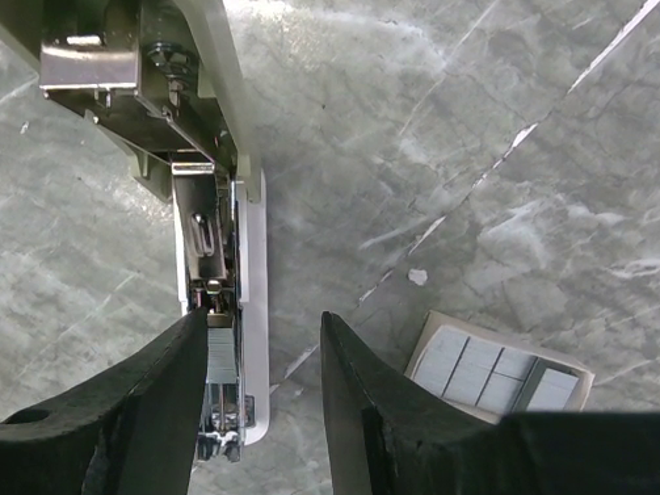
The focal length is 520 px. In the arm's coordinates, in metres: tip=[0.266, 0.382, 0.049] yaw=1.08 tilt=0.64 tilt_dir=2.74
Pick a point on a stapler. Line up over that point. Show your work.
Stapler: pixel (120, 26)
Going straight down, the gripper lands at: (271, 291)
Gap right in the image ≈ -0.009 m
Gap up in the image ≈ 0.066 m
Image right, in the arm's axes = (cos(yaw), sin(yaw)) = (cos(1.08), sin(1.08)) = (0.471, 0.882)
Image up, in the arm's axes = (-sin(yaw), cos(yaw)) = (-0.882, 0.471)
Move = gap right × image right + gap up × image up = -0.009 × (0.471, 0.882) + 0.066 × (-0.882, 0.471) = (-0.062, 0.023) m
New position = tip + move = (0.266, 0.382) + (-0.062, 0.023) = (0.204, 0.405) m
Length of the move = √((-0.062)² + 0.023²) = 0.066 m
Lined up to begin with (within 0.02 m)? 0.066 ≥ 0.02, so no
